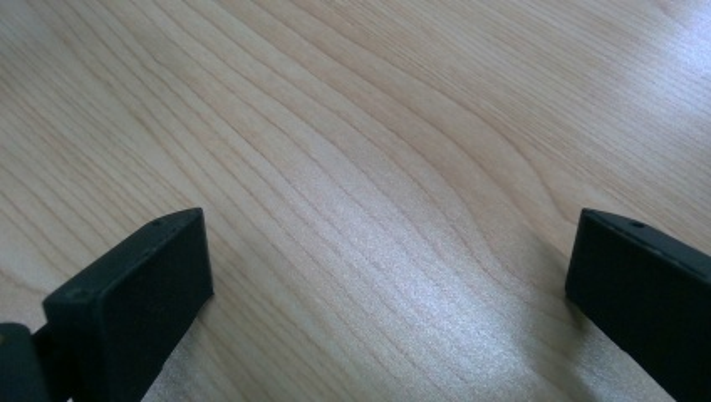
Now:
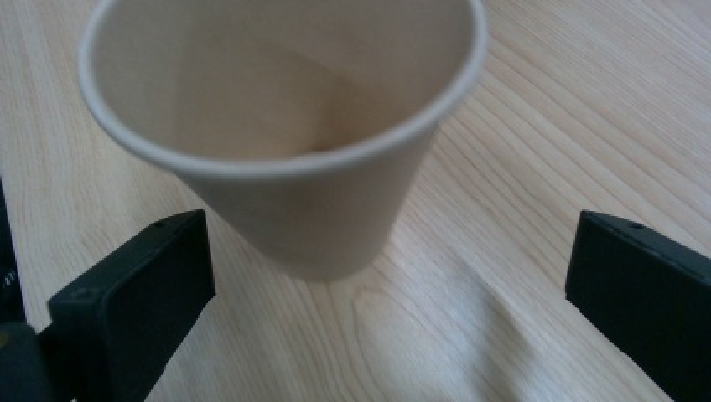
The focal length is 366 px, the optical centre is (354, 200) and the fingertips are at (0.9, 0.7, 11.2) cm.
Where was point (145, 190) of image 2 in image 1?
out of view
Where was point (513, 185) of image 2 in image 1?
[144, 55]
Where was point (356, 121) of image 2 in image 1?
out of view
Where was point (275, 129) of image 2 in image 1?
out of view
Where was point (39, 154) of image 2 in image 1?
out of view
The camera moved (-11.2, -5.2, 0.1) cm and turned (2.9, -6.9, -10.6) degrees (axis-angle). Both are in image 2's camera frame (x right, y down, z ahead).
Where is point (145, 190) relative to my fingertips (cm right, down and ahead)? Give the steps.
Match in image 1: out of view, so can't triangulate
Depth ≈ 14.8 cm
Right of the camera = (x - centre x) × depth / focal length = (145 - 354) × 14.8 / 366 = -8.5 cm
Down from the camera = (y - centre y) × depth / focal length = (190 - 200) × 14.8 / 366 = -0.4 cm
Offset = (right, down, depth) - fingertips = (-8.5, -0.4, 14.8) - (0.9, 0.7, 11.2) = (-9.4, -1.1, 3.6) cm
Between the fingers? no
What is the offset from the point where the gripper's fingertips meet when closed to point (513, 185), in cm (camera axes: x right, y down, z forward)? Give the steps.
Match in image 1: (144, 55)
Lens distortion: small
Without the rotation = (144, 55) rotated by (-2.9, 6.9, 10.6) degrees = (228, 54)
Disparity in x = 228 - 513 = -285 px
Pixels from centre = 228 - 354 = -126 px
Depth = (focal length × move right - pixels from centre × move ahead) / disparity = (366 × (-11.2) - (-126) × 0.1) / (-285) = (-4099.2 - (-12.6)) / (-285) = -4086.6 / (-285) = 14.3 cm
Right of the camera = (x - centre x) × depth / focal length = (513 - 354) × 14.3 / 366 = 6.2 cm
Down from the camera = (y - centre y) × depth / focal length = (185 - 200) × 14.3 / 366 = -0.6 cm
Offset = (right, down, depth) - fingertips = (6.2, -0.6, 14.3) - (0.9, 0.7, 11.2) = (5.3, -1.3, 3.1) cm
Between the fingers? no
